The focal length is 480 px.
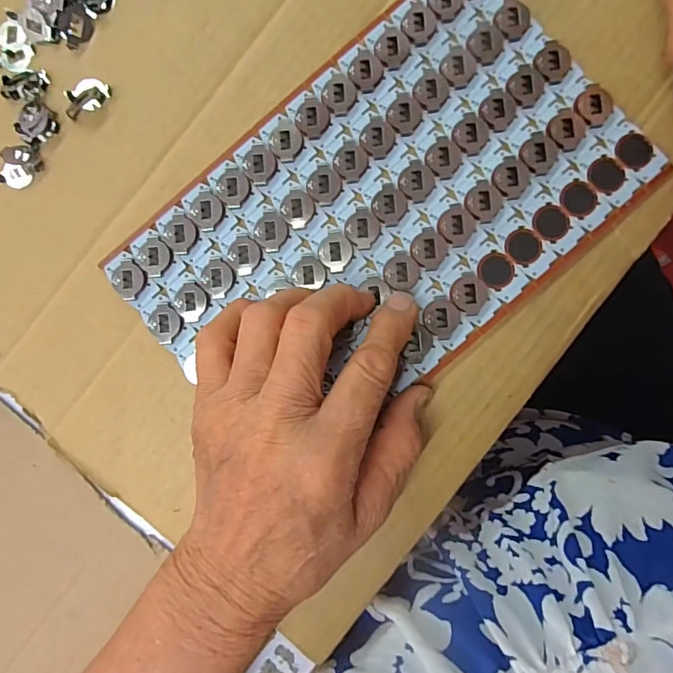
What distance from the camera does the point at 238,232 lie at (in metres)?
0.242

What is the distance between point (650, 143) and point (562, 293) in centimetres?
8.5

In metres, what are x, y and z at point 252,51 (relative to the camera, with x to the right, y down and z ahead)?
(-0.045, -0.152, 0.245)

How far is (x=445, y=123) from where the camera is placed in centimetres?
24.1

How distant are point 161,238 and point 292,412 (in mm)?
122

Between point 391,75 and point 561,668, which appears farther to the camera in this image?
point 391,75

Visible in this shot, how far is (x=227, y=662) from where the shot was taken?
203 millimetres

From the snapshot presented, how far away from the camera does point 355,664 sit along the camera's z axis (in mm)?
239

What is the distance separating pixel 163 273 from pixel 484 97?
18.7 centimetres

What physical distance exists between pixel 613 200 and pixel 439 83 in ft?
0.343

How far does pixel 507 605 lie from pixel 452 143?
0.219 metres

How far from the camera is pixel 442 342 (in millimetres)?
242

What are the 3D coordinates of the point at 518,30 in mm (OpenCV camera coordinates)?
(91, -154, 236)

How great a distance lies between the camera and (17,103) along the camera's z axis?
0.246 metres

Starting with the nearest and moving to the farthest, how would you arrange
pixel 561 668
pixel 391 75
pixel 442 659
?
pixel 561 668 < pixel 442 659 < pixel 391 75

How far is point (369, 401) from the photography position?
0.196 m

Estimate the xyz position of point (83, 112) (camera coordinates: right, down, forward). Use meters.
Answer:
(-0.138, -0.122, 0.249)

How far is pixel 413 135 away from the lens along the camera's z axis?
9.48 inches

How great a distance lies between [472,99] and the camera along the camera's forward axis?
0.240 meters

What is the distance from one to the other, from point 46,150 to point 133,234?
6.9 cm

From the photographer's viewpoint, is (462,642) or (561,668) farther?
(462,642)

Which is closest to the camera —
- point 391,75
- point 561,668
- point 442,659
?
point 561,668
